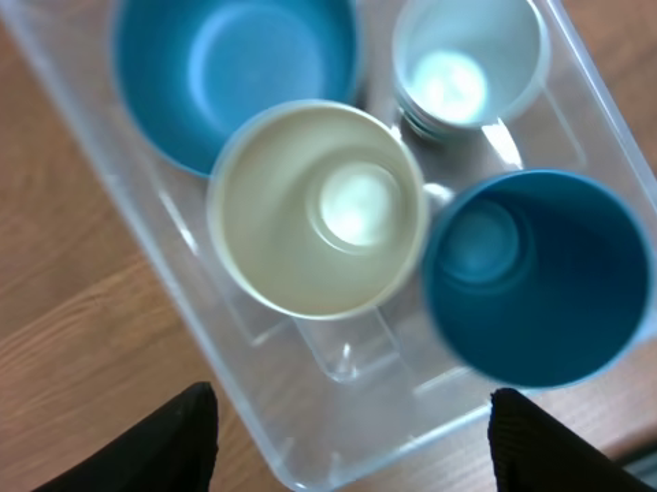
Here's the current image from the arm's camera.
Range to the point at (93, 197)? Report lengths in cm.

42.6 cm

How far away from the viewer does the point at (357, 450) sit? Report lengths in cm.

41.1 cm

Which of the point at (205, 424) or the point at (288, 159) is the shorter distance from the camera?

the point at (205, 424)

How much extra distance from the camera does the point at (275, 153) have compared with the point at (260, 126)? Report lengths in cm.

3.0 cm

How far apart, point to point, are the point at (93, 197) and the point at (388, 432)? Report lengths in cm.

34.9 cm

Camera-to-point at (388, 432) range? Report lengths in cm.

40.4 cm

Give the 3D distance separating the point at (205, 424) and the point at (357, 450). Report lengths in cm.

35.9 cm

